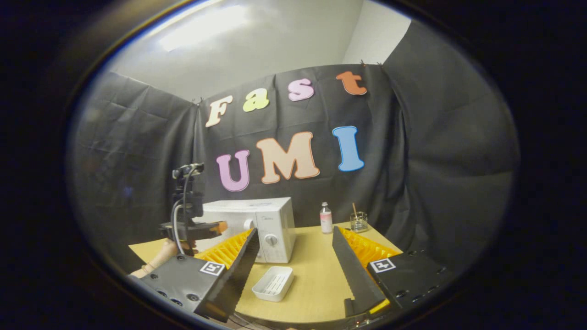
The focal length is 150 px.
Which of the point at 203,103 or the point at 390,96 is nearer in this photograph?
the point at 390,96

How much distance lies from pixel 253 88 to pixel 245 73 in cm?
37.9

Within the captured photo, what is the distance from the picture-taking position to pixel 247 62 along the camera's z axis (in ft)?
3.822

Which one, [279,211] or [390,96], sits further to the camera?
[390,96]

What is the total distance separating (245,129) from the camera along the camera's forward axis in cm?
100.1

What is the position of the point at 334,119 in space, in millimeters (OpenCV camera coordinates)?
(258, -360, 885)

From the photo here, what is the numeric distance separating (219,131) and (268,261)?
1081 mm

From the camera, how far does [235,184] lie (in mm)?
976

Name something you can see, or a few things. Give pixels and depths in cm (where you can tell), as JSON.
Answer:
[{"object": "oven", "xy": [278, 227], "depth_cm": 42.3}, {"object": "worktop", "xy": [312, 275], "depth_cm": 33.6}, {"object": "small bottle", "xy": [325, 218], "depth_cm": 72.2}, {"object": "glass jar", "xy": [359, 222]}, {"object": "white ridged tray", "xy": [274, 283]}]

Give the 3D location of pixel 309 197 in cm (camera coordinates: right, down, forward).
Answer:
(9.2, 20.3, 88.3)

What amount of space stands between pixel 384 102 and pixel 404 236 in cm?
103.4

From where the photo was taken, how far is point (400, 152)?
75.3cm

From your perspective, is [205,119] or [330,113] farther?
[205,119]

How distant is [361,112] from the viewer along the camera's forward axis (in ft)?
2.786

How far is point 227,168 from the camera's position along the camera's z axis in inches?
39.31

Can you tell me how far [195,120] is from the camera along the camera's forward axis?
1143mm

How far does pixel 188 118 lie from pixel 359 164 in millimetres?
1549

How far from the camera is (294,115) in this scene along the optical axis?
94.3 centimetres
